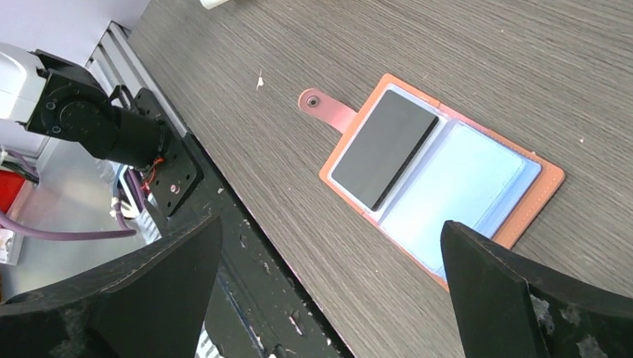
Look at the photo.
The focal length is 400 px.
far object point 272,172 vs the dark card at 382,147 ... point 272,172
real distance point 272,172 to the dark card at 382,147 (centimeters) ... 12.1
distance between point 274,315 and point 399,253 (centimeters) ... 13.0
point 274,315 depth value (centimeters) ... 34.9
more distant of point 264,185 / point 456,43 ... point 264,185
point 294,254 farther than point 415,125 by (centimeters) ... 4.9
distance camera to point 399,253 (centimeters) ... 29.3
